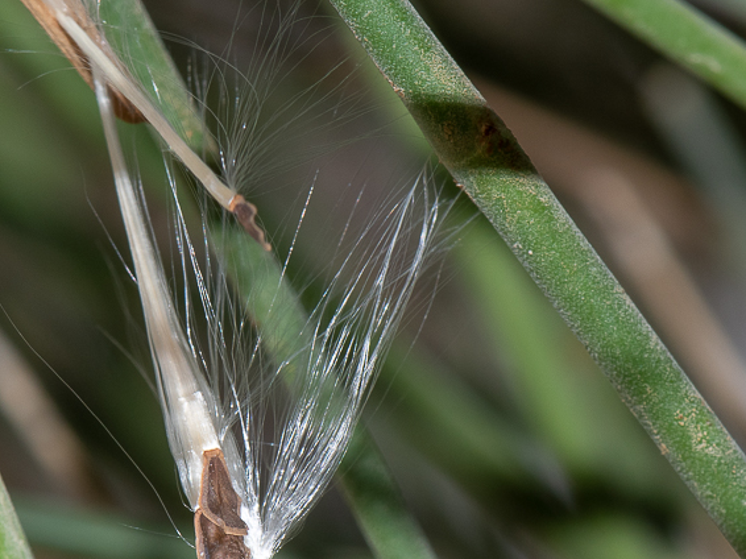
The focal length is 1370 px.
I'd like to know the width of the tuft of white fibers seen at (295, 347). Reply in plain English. Around 1.2 cm, I'd say.
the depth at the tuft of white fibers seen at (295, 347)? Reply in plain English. Looks like 7.4 cm.
